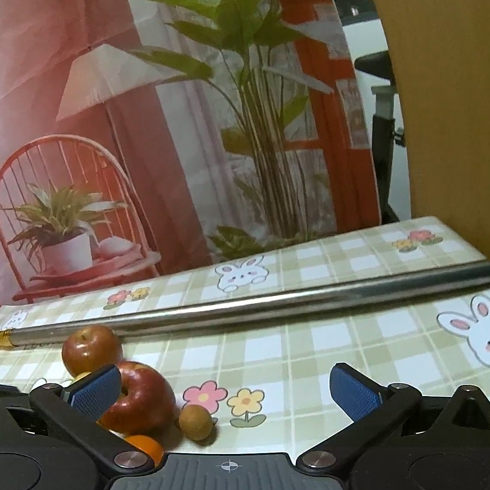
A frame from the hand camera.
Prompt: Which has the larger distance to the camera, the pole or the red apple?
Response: pole

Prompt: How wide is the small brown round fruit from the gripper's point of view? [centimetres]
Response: 3.0

